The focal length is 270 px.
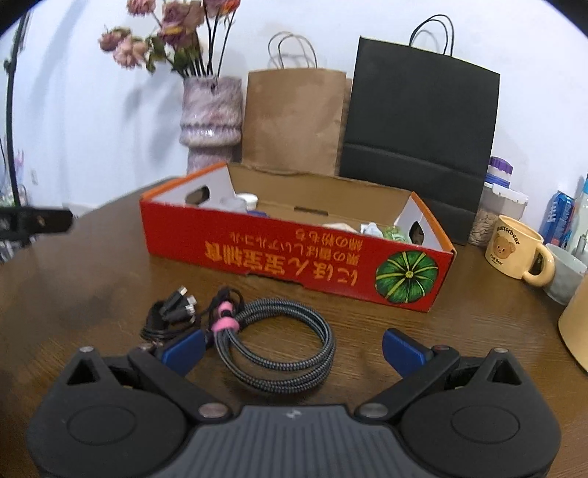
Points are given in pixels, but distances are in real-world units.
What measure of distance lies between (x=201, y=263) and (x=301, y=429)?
26.3 centimetres

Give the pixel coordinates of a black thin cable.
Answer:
[169, 313]

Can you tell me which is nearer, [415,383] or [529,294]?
[415,383]

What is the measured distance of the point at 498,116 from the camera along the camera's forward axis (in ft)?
1.281

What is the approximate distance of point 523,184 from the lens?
0.435 m

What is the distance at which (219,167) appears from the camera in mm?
433

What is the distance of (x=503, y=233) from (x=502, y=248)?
0.079ft

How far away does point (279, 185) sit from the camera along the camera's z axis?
462mm

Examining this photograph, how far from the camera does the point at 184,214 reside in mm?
258

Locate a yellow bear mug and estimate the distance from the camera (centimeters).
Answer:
(515, 252), 33.3 centimeters

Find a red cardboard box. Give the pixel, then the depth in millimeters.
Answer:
[294,253], 255 millimeters

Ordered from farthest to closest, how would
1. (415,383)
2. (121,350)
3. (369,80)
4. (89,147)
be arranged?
1. (89,147)
2. (369,80)
3. (121,350)
4. (415,383)

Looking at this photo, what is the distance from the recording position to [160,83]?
55.8 centimetres

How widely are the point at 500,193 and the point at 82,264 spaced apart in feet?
2.132

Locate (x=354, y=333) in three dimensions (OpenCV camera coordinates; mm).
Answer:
(51, 59, 228)

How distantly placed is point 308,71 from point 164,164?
477 millimetres

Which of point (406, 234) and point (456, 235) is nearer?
point (406, 234)

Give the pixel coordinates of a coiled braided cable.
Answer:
(279,338)

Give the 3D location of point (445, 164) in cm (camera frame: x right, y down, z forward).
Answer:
(25.2, -17.0, 38.6)

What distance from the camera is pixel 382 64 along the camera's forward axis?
13.51 inches

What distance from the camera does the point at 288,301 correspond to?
0.232m
